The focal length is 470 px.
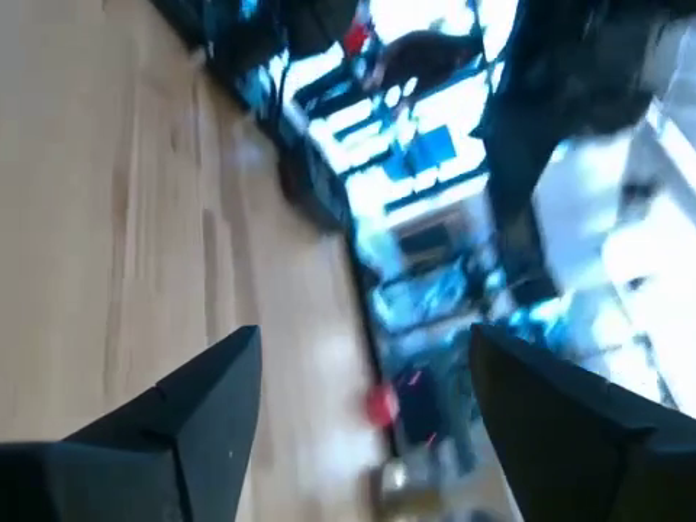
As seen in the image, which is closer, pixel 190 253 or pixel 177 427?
pixel 177 427

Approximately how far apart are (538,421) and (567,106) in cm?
28.2

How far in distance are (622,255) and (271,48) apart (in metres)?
3.541

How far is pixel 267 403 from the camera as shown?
42.5 cm

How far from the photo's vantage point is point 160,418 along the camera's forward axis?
0.063 m

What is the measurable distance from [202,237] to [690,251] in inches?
151.27

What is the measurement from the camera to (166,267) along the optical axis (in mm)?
354

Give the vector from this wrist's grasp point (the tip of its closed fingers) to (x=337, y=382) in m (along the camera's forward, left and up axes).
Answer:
(0.496, 0.021, -0.137)

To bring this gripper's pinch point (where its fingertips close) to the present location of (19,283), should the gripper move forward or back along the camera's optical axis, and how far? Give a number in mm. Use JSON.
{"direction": "forward", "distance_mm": 125}

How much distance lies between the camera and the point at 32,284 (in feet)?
0.791

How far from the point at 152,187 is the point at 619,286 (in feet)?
12.331

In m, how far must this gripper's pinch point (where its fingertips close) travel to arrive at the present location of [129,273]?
0.257

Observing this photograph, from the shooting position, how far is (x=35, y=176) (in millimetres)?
267

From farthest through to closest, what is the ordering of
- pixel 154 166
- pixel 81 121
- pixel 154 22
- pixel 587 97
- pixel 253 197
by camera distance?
pixel 253 197 > pixel 154 22 > pixel 154 166 > pixel 81 121 > pixel 587 97

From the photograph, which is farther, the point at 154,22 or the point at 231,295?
the point at 154,22

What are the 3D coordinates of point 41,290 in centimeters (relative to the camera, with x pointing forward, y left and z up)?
(24.5, 16.4, -1.6)

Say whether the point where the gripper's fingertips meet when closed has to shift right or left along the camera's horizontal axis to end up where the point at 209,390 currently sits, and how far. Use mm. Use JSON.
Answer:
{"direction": "left", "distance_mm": 28}

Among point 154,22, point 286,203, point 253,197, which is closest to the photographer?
point 154,22

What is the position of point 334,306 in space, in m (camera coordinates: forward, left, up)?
(0.695, 0.021, -0.067)

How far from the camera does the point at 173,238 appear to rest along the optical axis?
374 millimetres

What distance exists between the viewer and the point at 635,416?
0.215ft

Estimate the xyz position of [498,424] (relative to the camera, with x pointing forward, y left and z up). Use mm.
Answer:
(93, -29, -32)

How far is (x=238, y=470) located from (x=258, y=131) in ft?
1.983

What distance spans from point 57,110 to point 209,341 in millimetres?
196

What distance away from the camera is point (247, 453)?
0.298 ft

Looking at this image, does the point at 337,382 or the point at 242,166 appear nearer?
the point at 242,166

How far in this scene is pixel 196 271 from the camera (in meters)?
0.389
